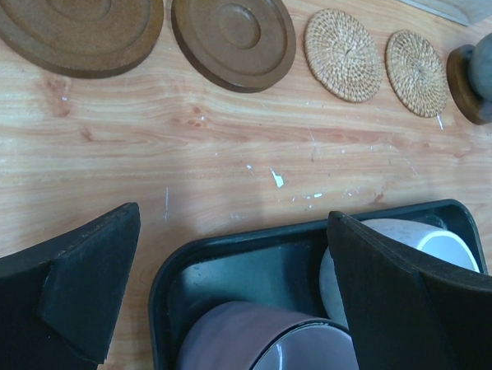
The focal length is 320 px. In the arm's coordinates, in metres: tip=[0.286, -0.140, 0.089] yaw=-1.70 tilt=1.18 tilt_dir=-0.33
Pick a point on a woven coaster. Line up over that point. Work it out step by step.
Woven coaster: pixel (342, 57)
Where the gripper would land: (181, 228)
Gap right in the image ≈ 0.146 m
Gap up in the image ≈ 0.174 m
Image right, in the arm's axes = (cos(yaw), sin(yaw)) = (cos(-1.70), sin(-1.70)) = (-0.129, -0.992)
Image up, in the arm's axes = (-sin(yaw), cos(yaw)) = (0.992, -0.129)
Move = gap right × image right + gap up × image up = 0.146 × (-0.129, -0.992) + 0.174 × (0.992, -0.129) = (0.154, -0.167) m
Target = tip + move = (0.286, -0.140) + (0.154, -0.167) = (0.440, -0.307) m
Length of the move = √(0.154² + (-0.167)²) = 0.227 m
Lined up already (within 0.02 m)? 0.227 ≥ 0.02, so no
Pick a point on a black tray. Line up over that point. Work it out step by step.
Black tray: pixel (270, 266)
Where the gripper would land: (181, 228)
Gap right in the image ≈ 0.070 m
Gap up in the image ≈ -0.023 m
Image right, in the arm's axes = (cos(yaw), sin(yaw)) = (cos(-1.70), sin(-1.70)) = (-0.129, -0.992)
Image up, in the arm's axes = (-sin(yaw), cos(yaw)) = (0.992, -0.129)
Move = gap right × image right + gap up × image up = 0.070 × (-0.129, -0.992) + (-0.023) × (0.992, -0.129) = (-0.032, -0.066) m
Target = tip + move = (0.286, -0.140) + (-0.032, -0.066) = (0.254, -0.206) m
Length of the move = √((-0.032)² + (-0.066)²) = 0.073 m
Lined up already (within 0.02 m)? 0.073 ≥ 0.02, so no
